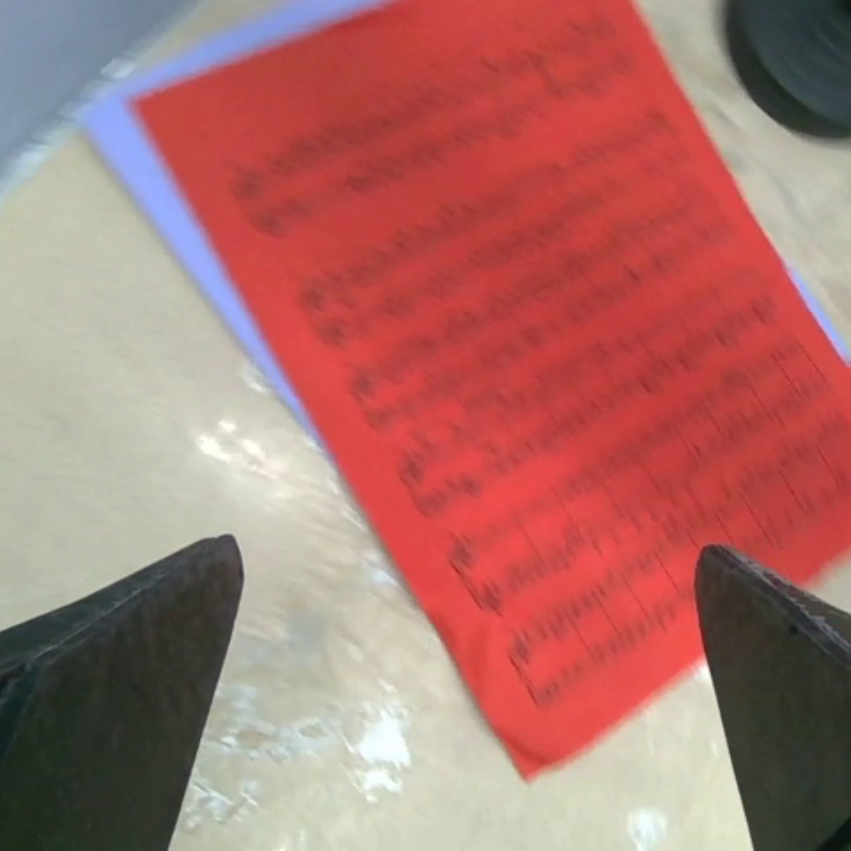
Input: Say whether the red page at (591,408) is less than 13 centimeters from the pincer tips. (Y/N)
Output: N
